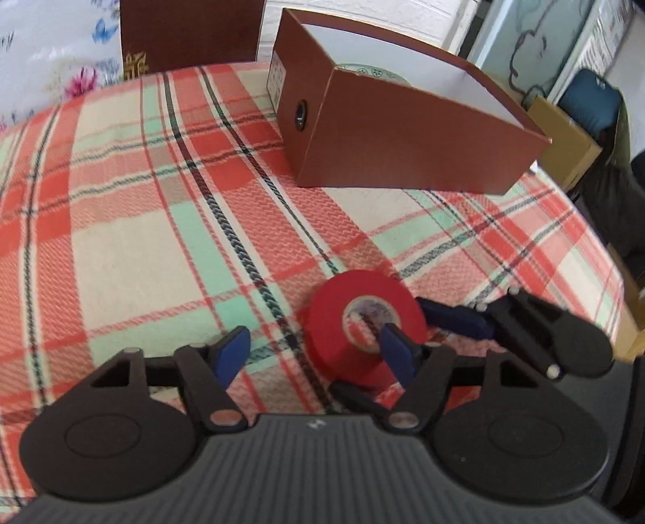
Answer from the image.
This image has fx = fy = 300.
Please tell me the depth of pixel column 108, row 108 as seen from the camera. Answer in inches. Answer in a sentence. That's 9.8 inches.
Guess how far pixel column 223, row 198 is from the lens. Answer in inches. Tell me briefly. 8.4 inches.
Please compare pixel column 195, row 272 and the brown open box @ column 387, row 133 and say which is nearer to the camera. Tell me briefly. Looks like pixel column 195, row 272.
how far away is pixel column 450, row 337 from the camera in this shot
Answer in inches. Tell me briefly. Maybe 7.3 inches.
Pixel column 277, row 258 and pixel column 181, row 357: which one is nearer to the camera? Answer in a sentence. That would be pixel column 181, row 357.
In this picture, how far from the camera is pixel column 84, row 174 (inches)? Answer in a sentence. I'd estimate 7.7 inches.
